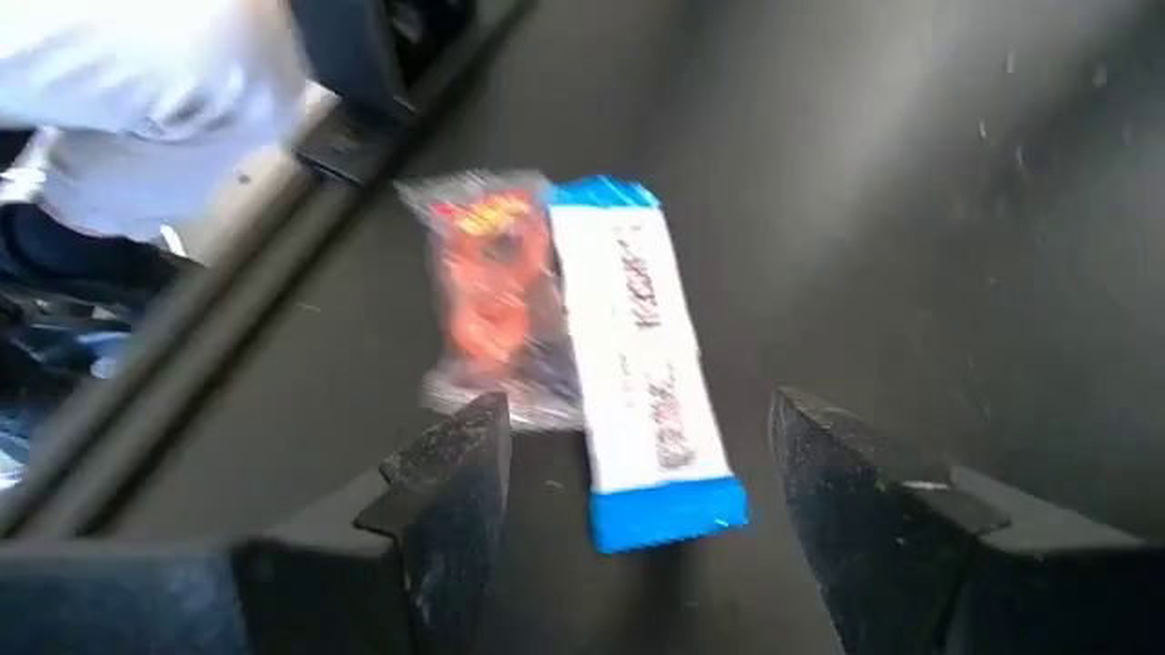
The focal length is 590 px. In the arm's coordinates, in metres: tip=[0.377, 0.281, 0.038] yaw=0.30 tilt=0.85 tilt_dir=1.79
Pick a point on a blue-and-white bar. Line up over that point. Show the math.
Blue-and-white bar: at (648, 393)
Spot straight below the gripper: (613, 464)
Error right in the picture ≈ 0.010 m
Error up in the picture ≈ 0.018 m
Picture right, in the arm's axes = (cos(yaw), sin(yaw)) = (cos(0.30), sin(0.30)) = (0.955, 0.296)
Picture up, in the arm's axes = (-sin(yaw), cos(yaw)) = (-0.296, 0.955)
Move = error right * picture right + error up * picture up = 0.010 * (0.955, 0.296) + 0.018 * (-0.296, 0.955) = (0.004, 0.020) m
Goal = tip + move = (0.377, 0.281) + (0.004, 0.020) = (0.381, 0.301) m
Distance to move = sqrt(0.004^2 + 0.020^2) = 0.02040 m
Lined up already (within 0.02 m)? 0.02040 >= 0.02, so no
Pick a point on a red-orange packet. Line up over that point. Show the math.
Red-orange packet: at (486, 299)
Spot straight below the gripper: (613, 464)
Error right in the picture ≈ -0.031 m
Error up in the picture ≈ 0.041 m
Picture right, in the arm's axes = (cos(yaw), sin(yaw)) = (cos(0.30), sin(0.30)) = (0.955, 0.296)
Picture up, in the arm's axes = (-sin(yaw), cos(yaw)) = (-0.296, 0.955)
Move = error right * picture right + error up * picture up = -0.031 * (0.955, 0.296) + 0.041 * (-0.296, 0.955) = (-0.042, 0.030) m
Goal = tip + move = (0.377, 0.281) + (-0.042, 0.030) = (0.335, 0.311) m
Distance to move = sqrt((-0.042)^2 + 0.030^2) = 0.052 m
Lined up already (within 0.02 m)? 0.052 >= 0.02, so no
